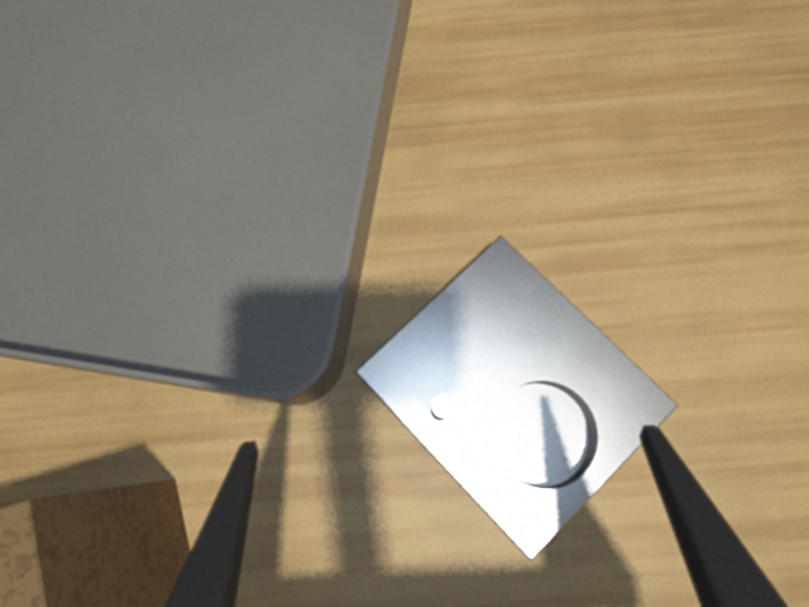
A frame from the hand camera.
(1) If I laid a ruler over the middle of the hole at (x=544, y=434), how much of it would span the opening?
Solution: approximately 3.2 centimeters
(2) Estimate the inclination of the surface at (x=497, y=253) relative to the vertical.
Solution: approximately 90 deg
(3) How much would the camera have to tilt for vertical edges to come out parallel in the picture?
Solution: approximately 77 deg
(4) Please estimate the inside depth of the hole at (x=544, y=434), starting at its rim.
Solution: approximately 1.1 centimeters
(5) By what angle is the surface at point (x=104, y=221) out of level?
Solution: approximately 0 deg
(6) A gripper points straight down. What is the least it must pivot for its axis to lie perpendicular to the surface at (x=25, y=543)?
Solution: approximately 2 deg
